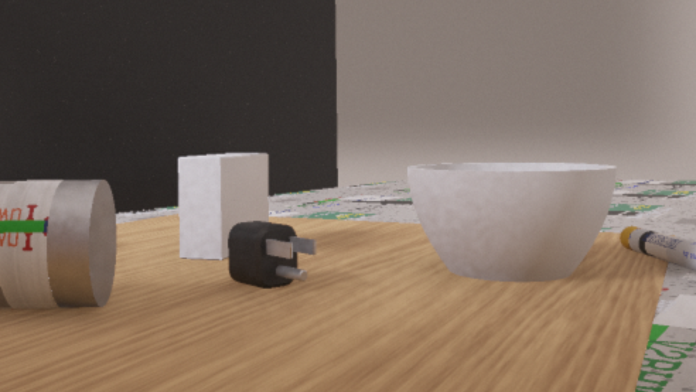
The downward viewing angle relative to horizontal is 5°.
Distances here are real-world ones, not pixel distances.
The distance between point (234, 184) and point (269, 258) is 9.9 cm.
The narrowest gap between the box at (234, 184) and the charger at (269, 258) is 5.4 cm.
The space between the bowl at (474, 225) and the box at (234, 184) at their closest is 9.7 cm.
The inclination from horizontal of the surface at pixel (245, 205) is 90°.
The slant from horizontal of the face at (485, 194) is 80°.
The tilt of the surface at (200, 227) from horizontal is 90°.
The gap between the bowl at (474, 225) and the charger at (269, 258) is 5.8 cm.
